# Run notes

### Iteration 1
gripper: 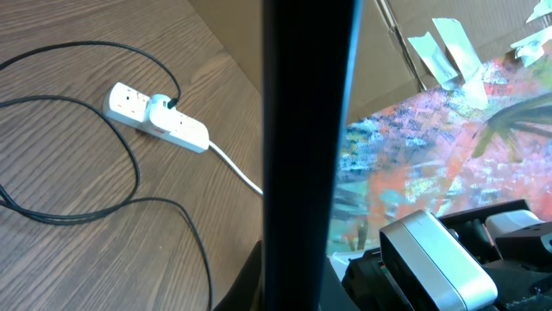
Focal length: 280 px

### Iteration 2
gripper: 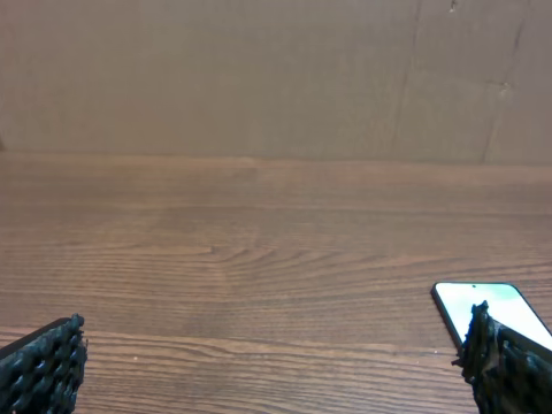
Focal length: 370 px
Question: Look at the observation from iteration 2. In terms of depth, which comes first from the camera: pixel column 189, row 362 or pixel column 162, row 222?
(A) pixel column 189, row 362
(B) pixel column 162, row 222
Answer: A

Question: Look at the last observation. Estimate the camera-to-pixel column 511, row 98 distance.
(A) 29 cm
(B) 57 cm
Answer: B

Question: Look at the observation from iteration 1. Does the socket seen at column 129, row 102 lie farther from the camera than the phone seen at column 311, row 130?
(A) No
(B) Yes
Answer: B

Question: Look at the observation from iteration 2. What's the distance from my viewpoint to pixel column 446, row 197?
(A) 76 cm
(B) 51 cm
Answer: B

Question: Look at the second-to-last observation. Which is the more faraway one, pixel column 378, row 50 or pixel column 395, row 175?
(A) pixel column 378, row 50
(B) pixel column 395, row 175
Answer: B

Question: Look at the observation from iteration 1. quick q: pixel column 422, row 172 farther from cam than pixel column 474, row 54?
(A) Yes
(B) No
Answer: A

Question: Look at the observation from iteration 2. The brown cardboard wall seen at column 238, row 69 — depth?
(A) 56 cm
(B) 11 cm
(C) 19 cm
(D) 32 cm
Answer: A

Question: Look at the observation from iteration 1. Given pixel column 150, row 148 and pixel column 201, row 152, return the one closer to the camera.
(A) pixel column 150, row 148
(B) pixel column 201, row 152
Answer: A

